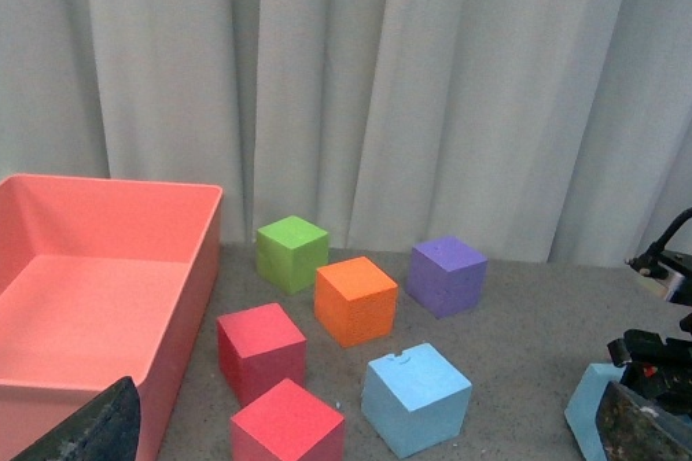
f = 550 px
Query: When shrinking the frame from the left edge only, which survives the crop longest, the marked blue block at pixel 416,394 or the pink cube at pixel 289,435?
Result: the marked blue block
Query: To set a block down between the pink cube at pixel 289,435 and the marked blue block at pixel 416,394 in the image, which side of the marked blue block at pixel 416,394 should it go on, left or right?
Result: left
